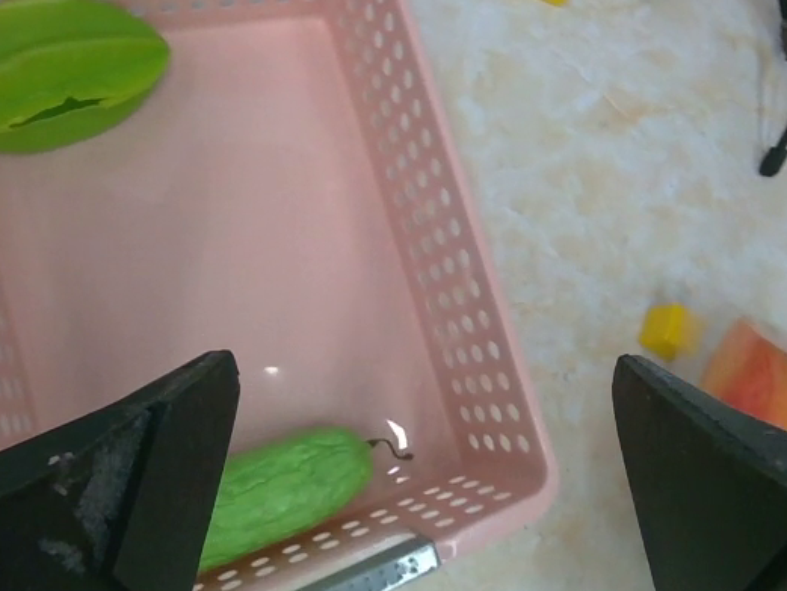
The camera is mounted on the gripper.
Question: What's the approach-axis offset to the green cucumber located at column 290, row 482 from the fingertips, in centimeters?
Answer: Roughly 3.7 cm

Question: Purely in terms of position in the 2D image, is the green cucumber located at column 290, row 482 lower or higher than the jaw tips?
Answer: Lower

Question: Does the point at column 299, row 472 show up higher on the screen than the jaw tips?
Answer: No

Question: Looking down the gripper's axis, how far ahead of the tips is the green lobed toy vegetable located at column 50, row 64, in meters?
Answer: Roughly 0.167 m

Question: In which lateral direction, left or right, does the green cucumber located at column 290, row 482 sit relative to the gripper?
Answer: Left

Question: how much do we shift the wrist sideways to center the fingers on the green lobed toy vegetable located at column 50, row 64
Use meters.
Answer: 0.157 m to the left

